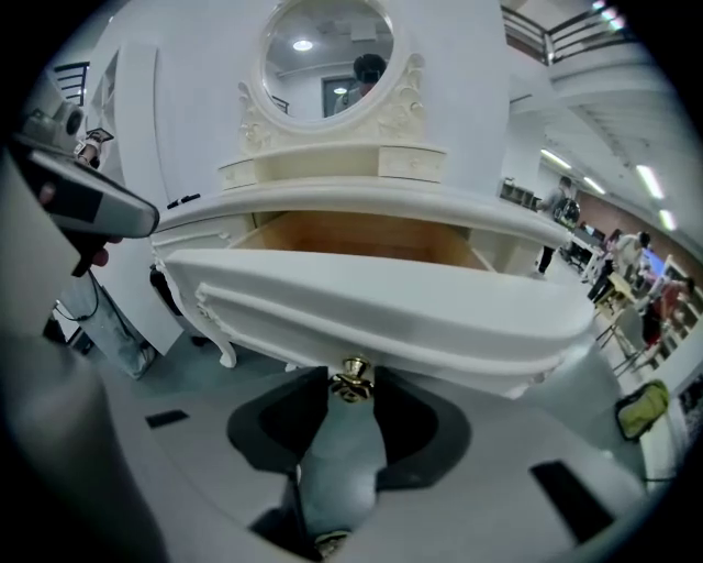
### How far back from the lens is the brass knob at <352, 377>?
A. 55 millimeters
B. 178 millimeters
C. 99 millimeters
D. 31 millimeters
C. 99 millimeters

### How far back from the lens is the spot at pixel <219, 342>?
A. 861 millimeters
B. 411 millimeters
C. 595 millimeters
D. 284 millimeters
C. 595 millimeters

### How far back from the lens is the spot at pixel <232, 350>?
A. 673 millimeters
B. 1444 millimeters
A. 673 millimeters

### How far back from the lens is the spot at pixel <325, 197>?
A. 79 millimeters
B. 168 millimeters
B. 168 millimeters

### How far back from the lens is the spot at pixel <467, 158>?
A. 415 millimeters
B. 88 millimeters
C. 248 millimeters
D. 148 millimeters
A. 415 millimeters

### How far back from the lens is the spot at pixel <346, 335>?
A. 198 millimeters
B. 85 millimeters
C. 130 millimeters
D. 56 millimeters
B. 85 millimeters

